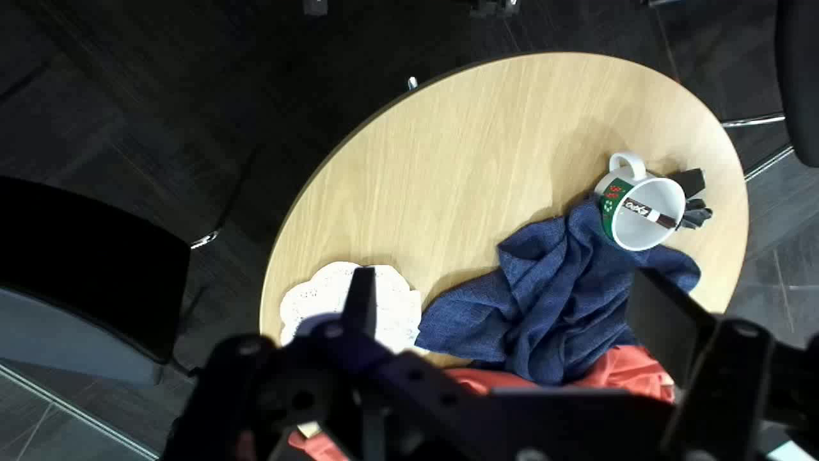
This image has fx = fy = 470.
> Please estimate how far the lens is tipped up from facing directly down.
30°.
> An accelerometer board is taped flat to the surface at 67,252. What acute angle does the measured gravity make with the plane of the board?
2°.
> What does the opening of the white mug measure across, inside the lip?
4.3 inches.
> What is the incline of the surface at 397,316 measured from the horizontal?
13°.
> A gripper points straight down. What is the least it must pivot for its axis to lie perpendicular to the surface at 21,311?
22°.
